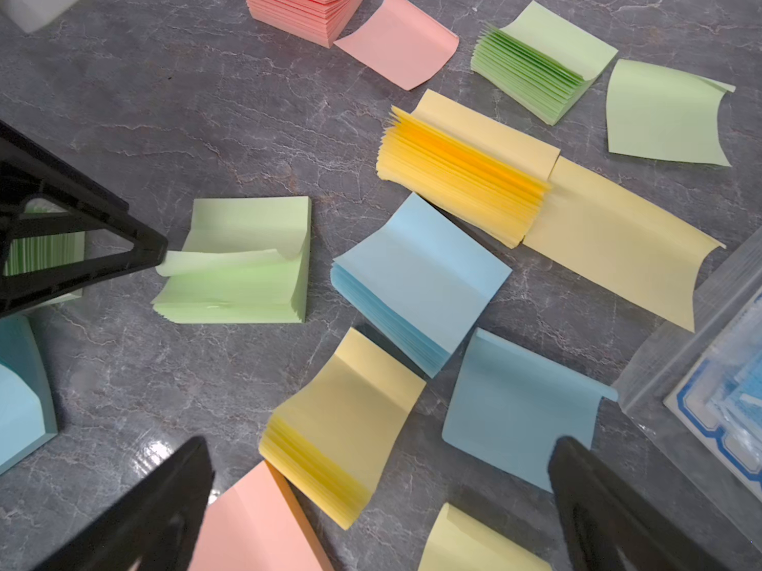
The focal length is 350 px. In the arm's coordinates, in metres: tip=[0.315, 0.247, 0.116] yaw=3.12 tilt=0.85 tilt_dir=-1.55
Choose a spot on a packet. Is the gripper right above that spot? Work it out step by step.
Packet: pixel (729, 290)
Going straight down, the gripper lands at: (389, 436)
Error right in the image ≈ 0.208 m
Error up in the image ≈ 0.078 m
Image right, in the arm's axes = (cos(yaw), sin(yaw)) = (cos(3.12), sin(3.12)) = (-1.000, 0.022)
Image up, in the arm's axes = (-sin(yaw), cos(yaw)) = (-0.022, -1.000)
Move = error right * image right + error up * image up = 0.208 * (-1.000, 0.022) + 0.078 * (-0.022, -1.000) = (-0.210, -0.073) m
Goal = tip + move = (0.315, 0.247) + (-0.210, -0.073) = (0.105, 0.174) m
Distance to move = sqrt((-0.210)^2 + (-0.073)^2) = 0.222 m
Lined up (within 0.02 m)? 0.222 >= 0.02, so no
